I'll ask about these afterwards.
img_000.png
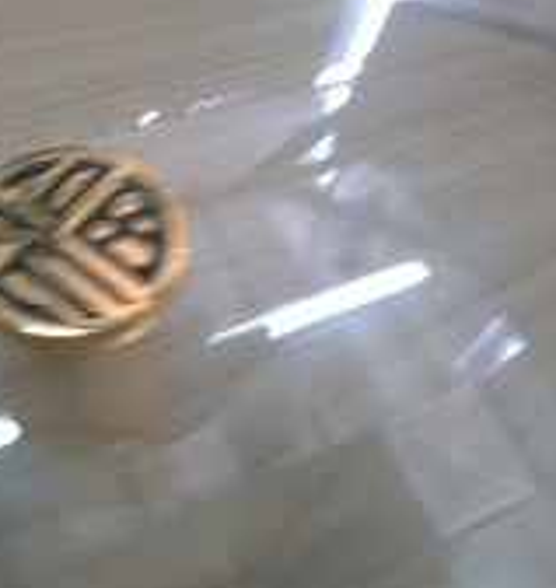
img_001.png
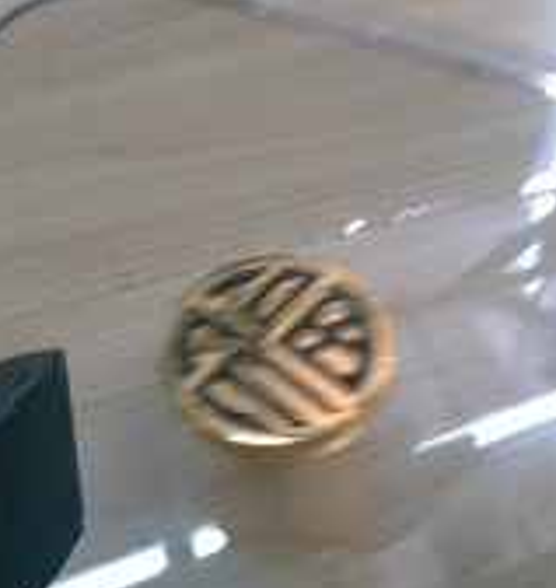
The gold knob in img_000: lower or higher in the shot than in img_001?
higher
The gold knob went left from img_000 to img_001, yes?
no
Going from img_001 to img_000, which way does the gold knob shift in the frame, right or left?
left
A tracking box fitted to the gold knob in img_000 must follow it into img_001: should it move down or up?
down
